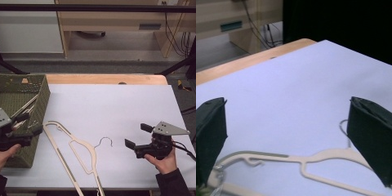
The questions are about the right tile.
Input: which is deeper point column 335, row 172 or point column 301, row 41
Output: point column 301, row 41
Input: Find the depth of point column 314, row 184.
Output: about 27 cm
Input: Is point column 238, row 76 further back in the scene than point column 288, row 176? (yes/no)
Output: yes
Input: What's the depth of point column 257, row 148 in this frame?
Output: about 31 cm
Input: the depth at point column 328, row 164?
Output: about 30 cm
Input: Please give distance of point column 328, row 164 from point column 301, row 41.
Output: about 58 cm
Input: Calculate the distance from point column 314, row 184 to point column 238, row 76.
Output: about 33 cm
